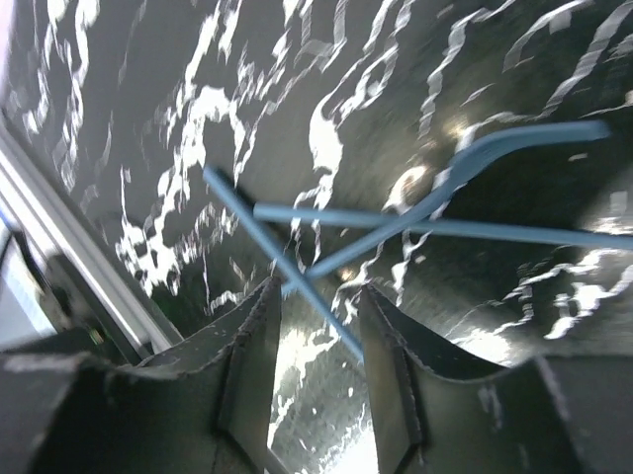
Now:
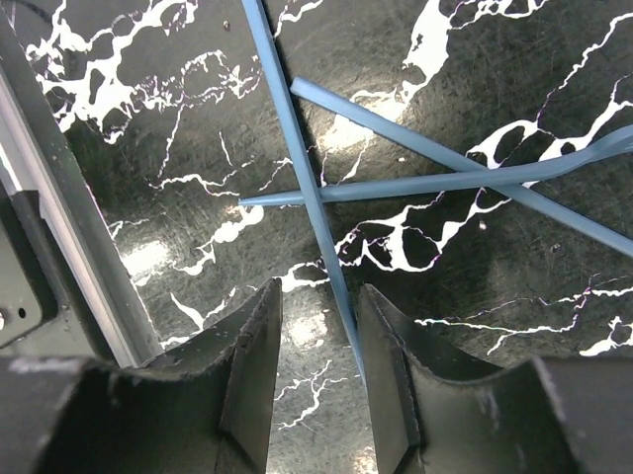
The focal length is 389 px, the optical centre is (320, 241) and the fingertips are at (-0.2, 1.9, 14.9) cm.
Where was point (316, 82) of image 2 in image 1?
[269, 201]
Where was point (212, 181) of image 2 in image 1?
[237, 292]
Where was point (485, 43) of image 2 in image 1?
[359, 129]
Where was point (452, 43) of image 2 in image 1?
[341, 136]
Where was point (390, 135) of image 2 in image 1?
[330, 219]
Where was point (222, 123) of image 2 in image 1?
[229, 255]
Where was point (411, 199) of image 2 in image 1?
[363, 258]
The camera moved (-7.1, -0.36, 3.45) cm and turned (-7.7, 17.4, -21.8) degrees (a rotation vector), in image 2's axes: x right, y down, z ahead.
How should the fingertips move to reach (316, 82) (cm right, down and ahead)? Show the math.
In image 1: (269, 201)
Lens distortion: small
Without the rotation = (269, 201) rotated by (7.7, -17.4, 21.8) degrees = (172, 100)
Disparity in x = 172 - 316 = -144 px
Pixels from centre = 172 - 320 = -148 px
Depth = (focal length · move right - pixels from centre · move ahead) / disparity = (389 · (-7.1) - (-148) · 3.45) / (-144) = (-2761.9 - (-510.6)) / (-144) = -2251.3 / (-144) = 15.6 cm
Right of the camera = (x - centre x) · depth / focal length = (316 - 320) · 15.6 / 389 = -0.2 cm
Down from the camera = (y - centre y) · depth / focal length = (82 - 241) · 15.6 / 389 = -6.4 cm
Offset = (right, down, depth) - fingertips = (-0.2, -6.4, 15.6) - (-0.2, 1.9, 14.9) = (0.0, -8.3, 0.7) cm
Between the fingers? no
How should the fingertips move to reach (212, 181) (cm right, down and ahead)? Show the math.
In image 1: (237, 292)
Lens distortion: small
Without the rotation = (237, 292) rotated by (7.7, -17.4, 21.8) degrees = (99, 180)
Disparity in x = 99 - 212 = -113 px
Pixels from centre = 99 - 320 = -221 px
Depth = (focal length · move right - pixels from centre · move ahead) / disparity = (389 · (-7.1) - (-221) · 3.45) / (-113) = (-2761.9 - (-762.45)) / (-113) = -1999.45 / (-113) = 17.7 cm
Right of the camera = (x - centre x) · depth / focal length = (212 - 320) · 17.7 / 389 = -4.9 cm
Down from the camera = (y - centre y) · depth / focal length = (181 - 241) · 17.7 / 389 = -2.7 cm
Offset = (right, down, depth) - fingertips = (-4.9, -2.7, 17.7) - (-0.2, 1.9, 14.9) = (-4.7, -4.6, 2.8) cm
Between the fingers? no
